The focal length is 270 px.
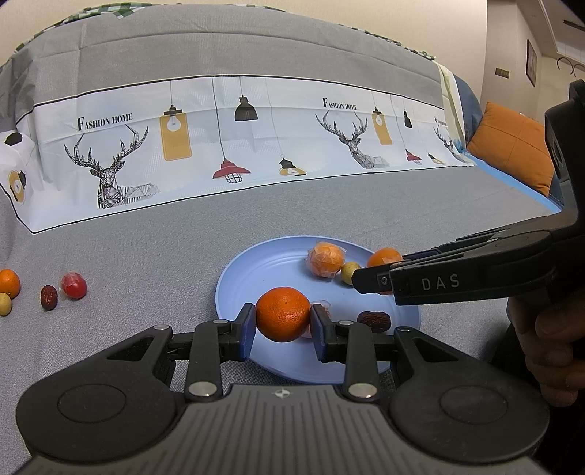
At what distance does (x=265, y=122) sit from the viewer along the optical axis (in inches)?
23.71

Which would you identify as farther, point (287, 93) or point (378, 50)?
point (378, 50)

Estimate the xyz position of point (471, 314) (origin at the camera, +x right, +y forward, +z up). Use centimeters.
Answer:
(22.7, 26.6, -8.5)

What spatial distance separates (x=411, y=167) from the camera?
76.0 cm

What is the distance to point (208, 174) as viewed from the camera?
1.730 ft

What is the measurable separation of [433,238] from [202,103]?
21.53 inches

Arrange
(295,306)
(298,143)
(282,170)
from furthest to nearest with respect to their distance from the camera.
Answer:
(298,143)
(282,170)
(295,306)

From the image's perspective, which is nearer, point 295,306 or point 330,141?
point 295,306

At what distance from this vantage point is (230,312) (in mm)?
245

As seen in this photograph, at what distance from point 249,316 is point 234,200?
0.36 metres

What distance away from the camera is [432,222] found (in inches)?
18.16

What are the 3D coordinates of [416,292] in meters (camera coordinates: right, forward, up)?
(0.067, 0.125, -0.024)

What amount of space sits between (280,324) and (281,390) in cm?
8.7

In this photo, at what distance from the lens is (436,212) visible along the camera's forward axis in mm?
502

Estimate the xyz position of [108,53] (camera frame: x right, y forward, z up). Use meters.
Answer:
(-0.392, 0.392, 0.425)

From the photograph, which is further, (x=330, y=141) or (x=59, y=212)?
(x=330, y=141)

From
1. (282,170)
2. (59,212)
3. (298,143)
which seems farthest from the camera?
(298,143)

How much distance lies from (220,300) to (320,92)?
659mm

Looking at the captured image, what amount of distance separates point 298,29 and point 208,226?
2.109ft

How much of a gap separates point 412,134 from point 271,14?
0.63 m

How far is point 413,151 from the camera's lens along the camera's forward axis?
84.2 cm

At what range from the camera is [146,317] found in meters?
0.24

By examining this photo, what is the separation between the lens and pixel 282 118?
62.1cm
